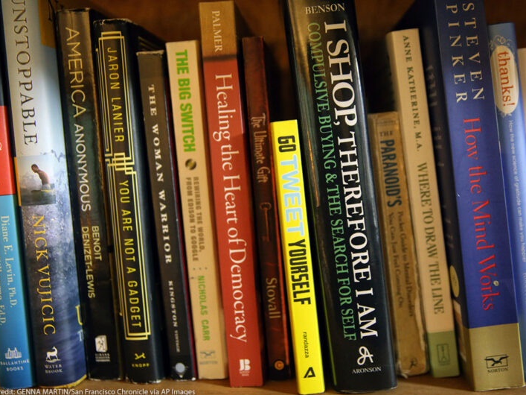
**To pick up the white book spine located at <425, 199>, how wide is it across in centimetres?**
1.5

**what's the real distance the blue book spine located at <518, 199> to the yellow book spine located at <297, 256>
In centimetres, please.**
13.7

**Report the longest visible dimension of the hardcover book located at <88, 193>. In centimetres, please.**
23.1

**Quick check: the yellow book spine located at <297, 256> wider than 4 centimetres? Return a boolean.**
False

